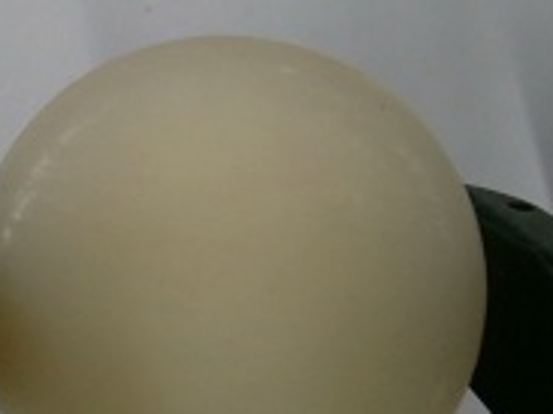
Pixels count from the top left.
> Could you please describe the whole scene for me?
A large, smooth, rounded object in a cream or beige tone fills most of the view, with its left and bottom edges cut off. A dark, nearly black object shows behind it on the right. The background is a plain, pale grayish-white surface.
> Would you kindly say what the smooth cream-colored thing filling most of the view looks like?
A smooth ball or dome
> The spot at pixel (433, 291) or the spot at pixel (40, 10): which one is nearer the camera?
the spot at pixel (433, 291)
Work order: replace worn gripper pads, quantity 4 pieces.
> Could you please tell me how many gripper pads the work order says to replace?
The work order says to replace 4 pieces.
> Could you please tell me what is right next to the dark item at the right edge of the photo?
A large, pale, rounded object
> is the camera less than 10 cm away from the ball at (228, 273)
yep
> I need the actual distance from the ball at (228, 273) to the spot at pixel (40, 10), not the on-screen one. I need it in centimeters.
11.2 cm
